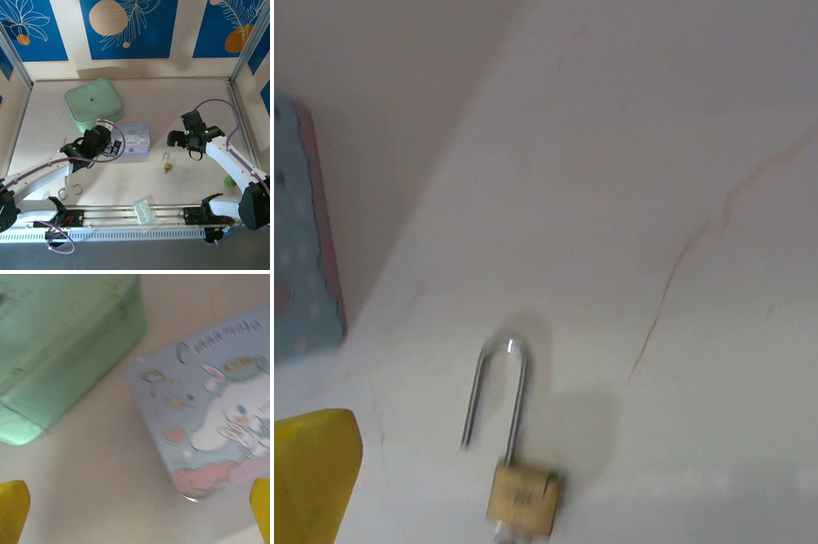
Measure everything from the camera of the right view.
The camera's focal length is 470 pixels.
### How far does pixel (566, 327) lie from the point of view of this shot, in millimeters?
204 mm

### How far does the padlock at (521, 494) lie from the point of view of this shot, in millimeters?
207 mm

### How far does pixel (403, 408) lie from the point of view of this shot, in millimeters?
227 mm

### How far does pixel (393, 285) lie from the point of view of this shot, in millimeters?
225 mm

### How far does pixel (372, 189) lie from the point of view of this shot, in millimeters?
225 mm

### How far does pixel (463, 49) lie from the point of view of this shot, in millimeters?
209 mm

